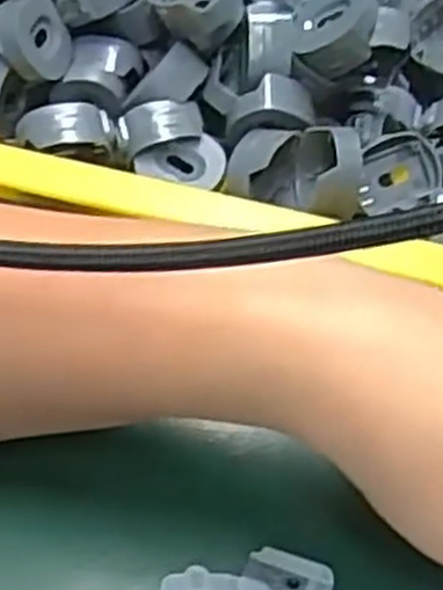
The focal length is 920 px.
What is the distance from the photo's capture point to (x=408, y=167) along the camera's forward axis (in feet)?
0.932

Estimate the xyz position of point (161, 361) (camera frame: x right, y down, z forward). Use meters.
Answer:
(-0.013, 0.014, 0.196)

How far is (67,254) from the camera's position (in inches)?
7.09

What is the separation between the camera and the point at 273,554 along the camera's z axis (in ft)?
0.746

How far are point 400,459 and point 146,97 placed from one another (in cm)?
14.6

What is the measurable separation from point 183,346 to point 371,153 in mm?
118

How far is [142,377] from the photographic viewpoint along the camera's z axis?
201 millimetres

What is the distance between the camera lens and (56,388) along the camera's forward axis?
0.206m

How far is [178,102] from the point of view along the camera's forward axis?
28.2cm

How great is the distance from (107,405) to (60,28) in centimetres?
14.7

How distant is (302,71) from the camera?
283 mm

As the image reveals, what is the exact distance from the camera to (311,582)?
223 millimetres

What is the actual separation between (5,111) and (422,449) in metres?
0.186

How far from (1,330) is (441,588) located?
12.5 cm

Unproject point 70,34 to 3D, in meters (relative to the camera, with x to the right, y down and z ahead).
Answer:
(-0.050, -0.086, 0.303)

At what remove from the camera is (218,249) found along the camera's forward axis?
0.172 m

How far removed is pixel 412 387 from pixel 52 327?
7.6 centimetres

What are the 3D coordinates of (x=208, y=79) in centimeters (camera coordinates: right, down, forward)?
(-0.4, -6.7, 29.0)
